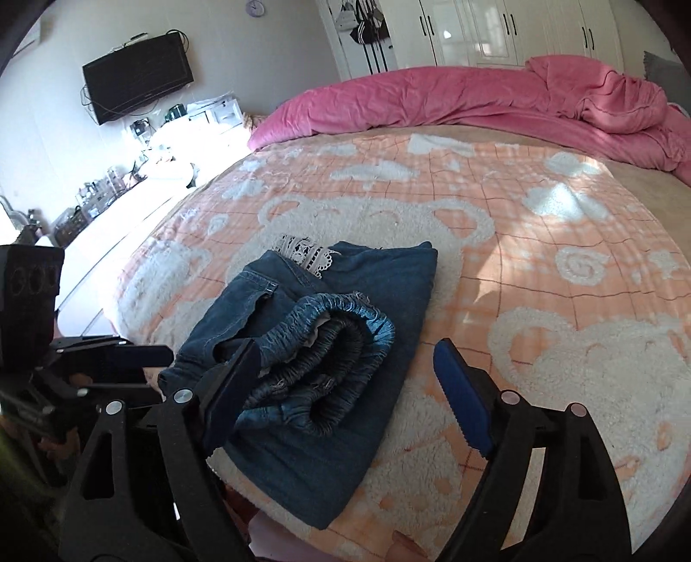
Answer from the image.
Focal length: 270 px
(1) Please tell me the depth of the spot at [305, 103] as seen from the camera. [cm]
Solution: around 86 cm
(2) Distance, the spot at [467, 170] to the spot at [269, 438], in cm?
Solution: around 45 cm
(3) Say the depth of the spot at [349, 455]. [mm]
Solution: around 137 mm
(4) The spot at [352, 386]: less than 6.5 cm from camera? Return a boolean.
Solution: false
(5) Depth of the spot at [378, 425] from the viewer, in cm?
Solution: around 15 cm
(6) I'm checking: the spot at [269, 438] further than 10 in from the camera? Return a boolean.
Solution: false
